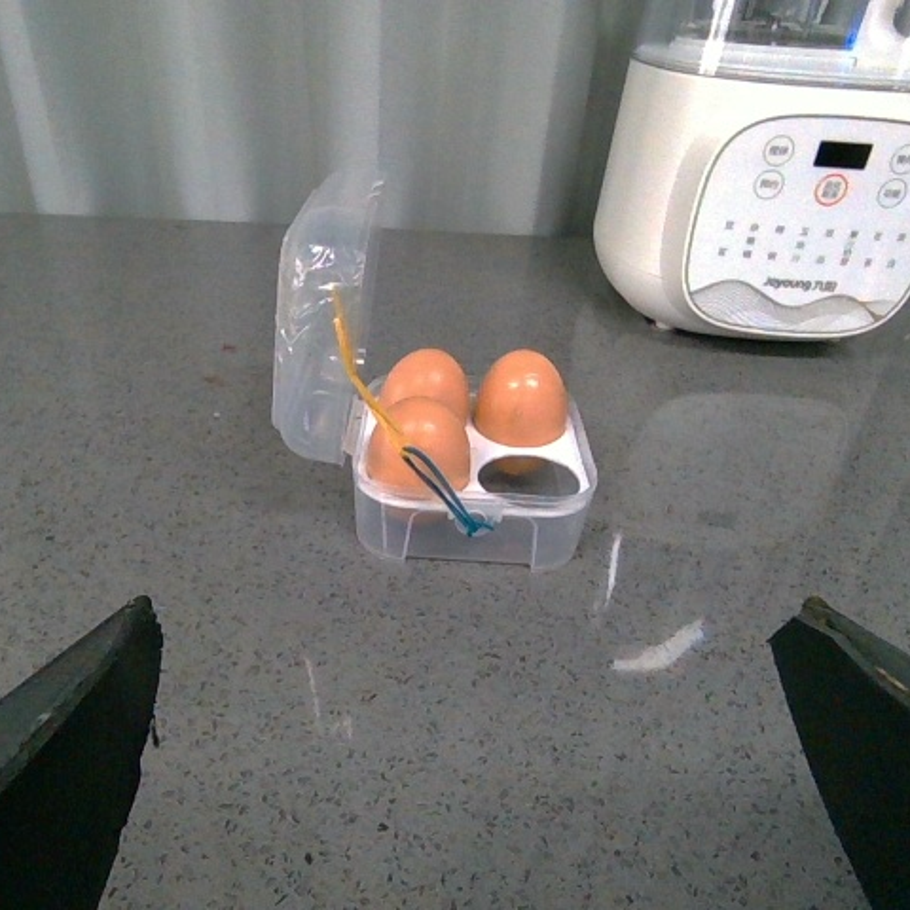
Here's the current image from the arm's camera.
[request] what's the forward distance to the box near (527,535) from the fingertips along the tool axis
Use centimetres. No need to be exact. Digits only.
[reply] 17
[request] which way to nudge the arm for the box near (527,535), left or right
[reply] right
